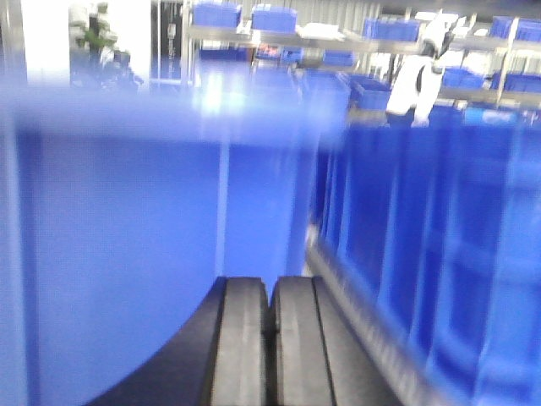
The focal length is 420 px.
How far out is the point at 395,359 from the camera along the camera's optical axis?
0.332 m

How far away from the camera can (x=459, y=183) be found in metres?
0.269

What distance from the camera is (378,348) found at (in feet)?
1.178

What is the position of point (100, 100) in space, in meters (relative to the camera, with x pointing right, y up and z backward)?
(-0.072, 0.037, -0.187)

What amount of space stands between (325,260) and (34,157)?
0.415 meters

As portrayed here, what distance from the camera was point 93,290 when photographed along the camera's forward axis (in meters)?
0.206

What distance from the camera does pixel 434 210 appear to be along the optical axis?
29.6cm

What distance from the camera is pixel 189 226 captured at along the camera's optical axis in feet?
0.673

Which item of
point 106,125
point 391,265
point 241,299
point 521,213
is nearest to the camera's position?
point 241,299

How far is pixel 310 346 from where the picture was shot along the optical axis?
0.082 metres

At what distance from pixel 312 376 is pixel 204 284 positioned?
0.486 ft

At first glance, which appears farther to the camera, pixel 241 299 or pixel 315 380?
pixel 241 299

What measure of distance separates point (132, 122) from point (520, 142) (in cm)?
20.3

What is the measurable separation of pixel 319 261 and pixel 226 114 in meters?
0.389

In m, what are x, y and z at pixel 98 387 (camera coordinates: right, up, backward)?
(-0.083, -0.105, -0.215)

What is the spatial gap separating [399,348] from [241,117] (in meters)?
0.244

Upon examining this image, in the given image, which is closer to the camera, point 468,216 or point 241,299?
point 241,299

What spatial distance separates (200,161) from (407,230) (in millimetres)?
207

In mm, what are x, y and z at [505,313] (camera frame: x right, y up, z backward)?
(143, -76, -247)

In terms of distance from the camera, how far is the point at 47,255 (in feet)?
0.642

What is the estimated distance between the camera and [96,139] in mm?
191

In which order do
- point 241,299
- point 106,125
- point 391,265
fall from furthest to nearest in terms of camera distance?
point 391,265
point 106,125
point 241,299

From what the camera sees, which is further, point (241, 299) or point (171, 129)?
point (171, 129)
